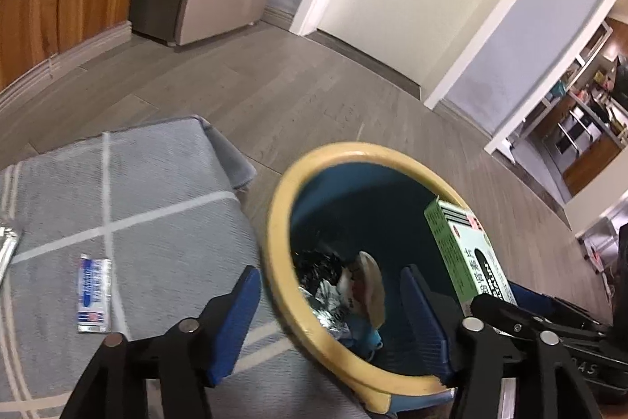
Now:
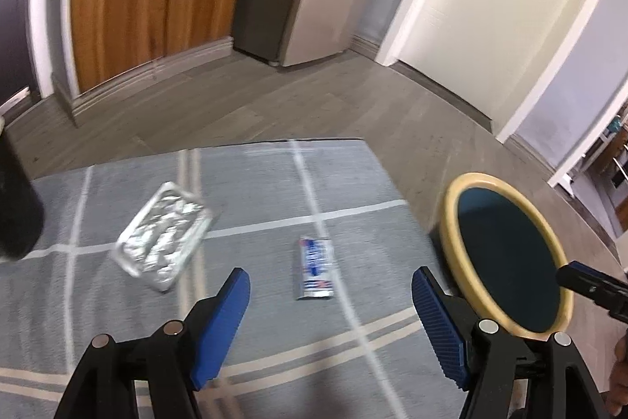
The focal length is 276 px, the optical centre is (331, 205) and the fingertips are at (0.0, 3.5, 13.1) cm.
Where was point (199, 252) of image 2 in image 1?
[7, 280]
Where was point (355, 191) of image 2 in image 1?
[159, 188]
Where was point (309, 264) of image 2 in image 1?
[83, 291]
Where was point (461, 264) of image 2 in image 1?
[275, 273]
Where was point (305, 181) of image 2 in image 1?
[105, 183]
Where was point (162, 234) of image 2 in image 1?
out of view
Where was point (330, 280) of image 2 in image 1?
[103, 312]
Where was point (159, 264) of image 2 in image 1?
out of view
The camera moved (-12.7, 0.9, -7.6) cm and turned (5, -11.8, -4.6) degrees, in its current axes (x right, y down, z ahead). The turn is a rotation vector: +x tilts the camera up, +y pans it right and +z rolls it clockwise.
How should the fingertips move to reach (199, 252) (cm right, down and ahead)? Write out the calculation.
Match in image 1: (7, 280)
Lens distortion: too large to triangulate
Estimated depth ≈ 21.1 cm
Right of the camera ≈ -11.1 cm
Down from the camera ≈ 4.0 cm
Offset = (right, down, depth) - fingertips = (-11.1, 4.0, 21.1) - (0.0, 3.5, 13.1) = (-11.1, 0.5, 8.0) cm
Between the fingers? no
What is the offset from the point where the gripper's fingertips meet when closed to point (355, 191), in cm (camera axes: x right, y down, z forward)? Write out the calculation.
Match in image 1: (159, 188)
Lens distortion: too large to triangulate
Estimated depth ≈ 30.2 cm
Right of the camera = (x - centre x) × depth / focal length = (355 - 331) × 30.2 / 276 = 2.6 cm
Down from the camera = (y - centre y) × depth / focal length = (191 - 205) × 30.2 / 276 = -1.5 cm
Offset = (right, down, depth) - fingertips = (2.6, -1.5, 30.2) - (0.0, 3.5, 13.1) = (2.6, -5.0, 17.1) cm
Between the fingers? no
